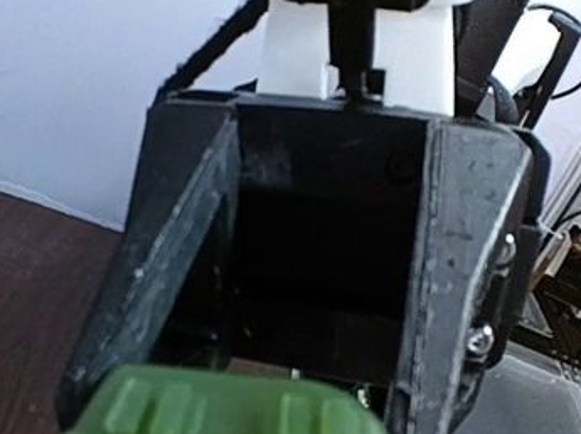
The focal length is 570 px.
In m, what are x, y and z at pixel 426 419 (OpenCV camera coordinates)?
(0.017, 0.024, 0.066)

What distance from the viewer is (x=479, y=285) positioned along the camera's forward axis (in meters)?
0.08

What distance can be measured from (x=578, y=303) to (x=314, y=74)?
4.246 ft

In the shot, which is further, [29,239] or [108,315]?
[29,239]

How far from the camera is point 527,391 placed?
2.586 feet

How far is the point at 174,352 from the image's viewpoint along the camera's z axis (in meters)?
0.12

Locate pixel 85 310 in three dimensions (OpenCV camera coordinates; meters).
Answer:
(-0.220, 0.098, 0.574)

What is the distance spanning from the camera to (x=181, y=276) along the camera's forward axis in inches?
3.68

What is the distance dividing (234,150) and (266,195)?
15 mm

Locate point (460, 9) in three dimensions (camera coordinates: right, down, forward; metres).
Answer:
(0.058, -0.071, 0.179)

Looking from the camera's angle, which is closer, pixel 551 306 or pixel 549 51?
pixel 549 51

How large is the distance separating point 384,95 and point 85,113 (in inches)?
26.32

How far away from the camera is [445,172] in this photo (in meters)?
0.10

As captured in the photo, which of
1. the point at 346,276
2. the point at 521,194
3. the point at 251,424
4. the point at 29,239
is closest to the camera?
the point at 251,424

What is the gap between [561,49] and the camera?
1.360ft

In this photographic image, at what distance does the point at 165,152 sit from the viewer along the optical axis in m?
0.11

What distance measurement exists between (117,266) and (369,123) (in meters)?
0.06

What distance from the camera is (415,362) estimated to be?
0.07 metres

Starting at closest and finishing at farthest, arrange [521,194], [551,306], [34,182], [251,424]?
[251,424] < [521,194] < [34,182] < [551,306]

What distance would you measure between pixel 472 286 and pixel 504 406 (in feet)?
2.45

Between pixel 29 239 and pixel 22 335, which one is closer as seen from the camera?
pixel 22 335

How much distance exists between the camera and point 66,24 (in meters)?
0.67

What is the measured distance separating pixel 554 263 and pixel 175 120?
1312 millimetres
